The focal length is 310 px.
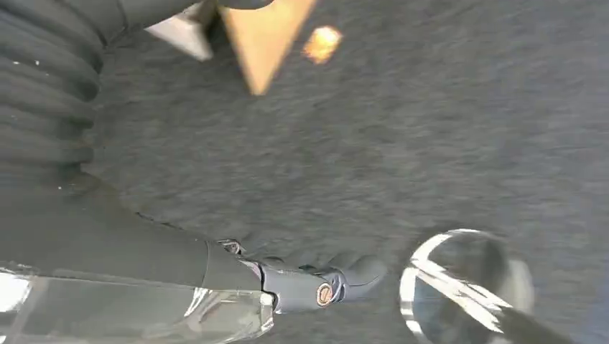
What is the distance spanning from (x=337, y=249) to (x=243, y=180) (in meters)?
0.32

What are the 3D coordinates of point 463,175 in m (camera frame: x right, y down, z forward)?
(0.451, 0.005, 0.880)

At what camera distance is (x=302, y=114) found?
2.889 feet

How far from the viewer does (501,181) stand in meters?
0.88

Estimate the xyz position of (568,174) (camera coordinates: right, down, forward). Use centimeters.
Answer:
(75.9, 0.0, 88.6)

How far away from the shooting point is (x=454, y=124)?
2.906 feet

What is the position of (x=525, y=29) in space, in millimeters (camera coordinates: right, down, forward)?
(645, -426, 899)

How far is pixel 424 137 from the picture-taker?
2.895 ft

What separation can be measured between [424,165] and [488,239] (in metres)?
0.28

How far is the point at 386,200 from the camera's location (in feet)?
2.87

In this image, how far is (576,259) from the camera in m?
0.88

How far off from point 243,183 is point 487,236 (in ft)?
2.30

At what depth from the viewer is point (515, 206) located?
87.9 cm

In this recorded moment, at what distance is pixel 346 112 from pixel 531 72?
21.98 inches

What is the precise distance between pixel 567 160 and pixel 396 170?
500mm

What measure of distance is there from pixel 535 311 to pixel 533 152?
17.85 inches

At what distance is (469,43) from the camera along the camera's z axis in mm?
894

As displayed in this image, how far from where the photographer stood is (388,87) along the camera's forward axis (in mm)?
886
